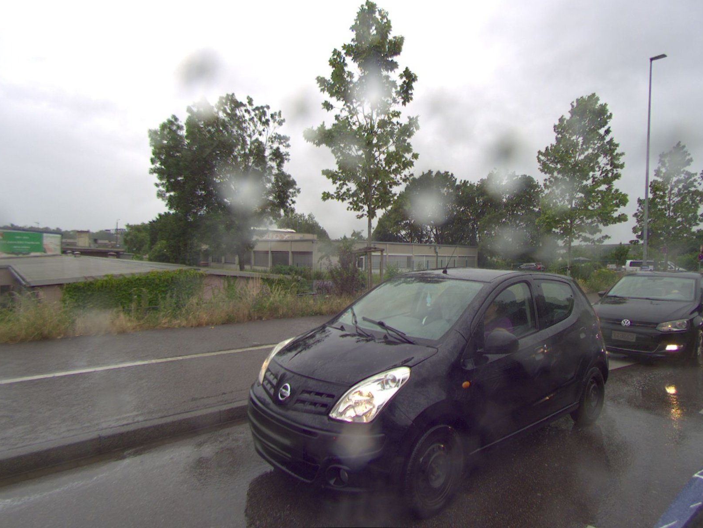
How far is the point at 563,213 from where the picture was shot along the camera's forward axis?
19321 mm

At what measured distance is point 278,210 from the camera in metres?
42.2

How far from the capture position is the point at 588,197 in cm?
1875

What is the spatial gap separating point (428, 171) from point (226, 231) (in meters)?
50.4

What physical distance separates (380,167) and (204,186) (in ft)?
75.1

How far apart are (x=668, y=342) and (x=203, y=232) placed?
3086 centimetres

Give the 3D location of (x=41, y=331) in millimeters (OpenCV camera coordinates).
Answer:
(-4692, 983, 6698)

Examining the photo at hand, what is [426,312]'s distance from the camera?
178 inches

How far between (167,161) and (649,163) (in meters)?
30.1

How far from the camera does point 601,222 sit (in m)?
18.4

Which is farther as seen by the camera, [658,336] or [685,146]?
[685,146]

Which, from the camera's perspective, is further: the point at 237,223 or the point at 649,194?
the point at 237,223

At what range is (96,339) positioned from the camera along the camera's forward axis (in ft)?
22.0

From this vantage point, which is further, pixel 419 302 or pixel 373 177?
pixel 373 177

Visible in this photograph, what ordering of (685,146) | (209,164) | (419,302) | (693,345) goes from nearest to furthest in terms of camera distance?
1. (419,302)
2. (693,345)
3. (685,146)
4. (209,164)

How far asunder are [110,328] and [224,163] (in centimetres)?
2807

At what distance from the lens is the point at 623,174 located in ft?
62.8

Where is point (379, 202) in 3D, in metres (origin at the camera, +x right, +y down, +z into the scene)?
(0.77, -1.64, 11.99)

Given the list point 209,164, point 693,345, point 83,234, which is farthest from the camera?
point 83,234

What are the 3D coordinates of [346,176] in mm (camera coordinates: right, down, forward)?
(-152, -2488, 12851)

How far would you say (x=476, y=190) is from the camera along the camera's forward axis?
6855cm

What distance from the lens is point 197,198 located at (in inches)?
1279

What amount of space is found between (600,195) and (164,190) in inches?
1223
